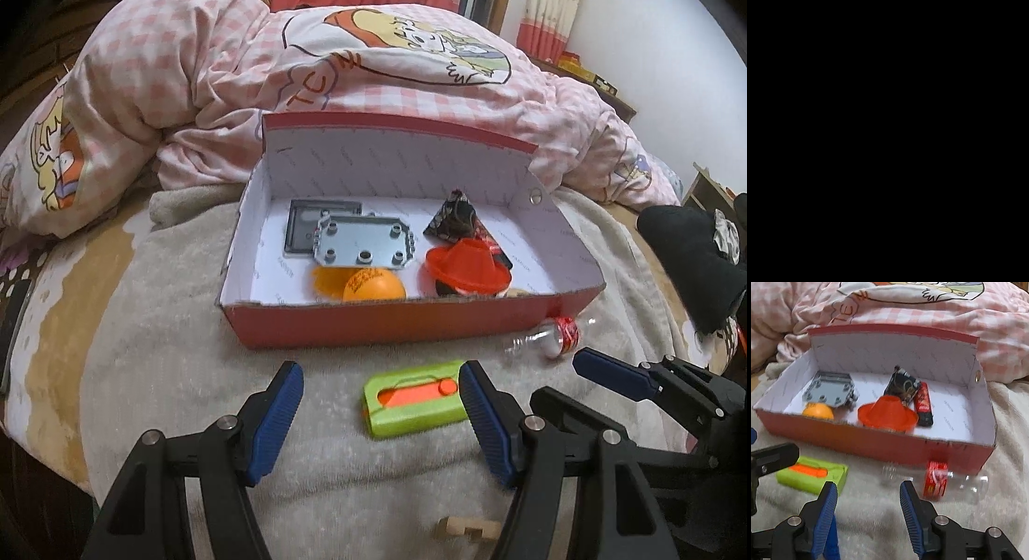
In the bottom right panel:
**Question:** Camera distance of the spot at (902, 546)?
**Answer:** From the viewpoint of this photo, the spot at (902, 546) is 0.127 m away.

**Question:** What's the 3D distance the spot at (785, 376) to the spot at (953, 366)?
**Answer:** Measured point to point, the spot at (785, 376) and the spot at (953, 366) are 0.257 m apart.

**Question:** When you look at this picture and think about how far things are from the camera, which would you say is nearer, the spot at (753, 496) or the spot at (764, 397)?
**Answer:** Comparing the spot at (753, 496) and the spot at (764, 397), the smaller distance from the camera belongs to the spot at (753, 496).

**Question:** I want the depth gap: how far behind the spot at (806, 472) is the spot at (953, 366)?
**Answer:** Taking the spot at (806, 472) as the reference, the spot at (953, 366) is farther away by 0.102 m.

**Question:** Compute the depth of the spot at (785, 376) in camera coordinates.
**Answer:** The range from the camera to the spot at (785, 376) is 0.243 m.

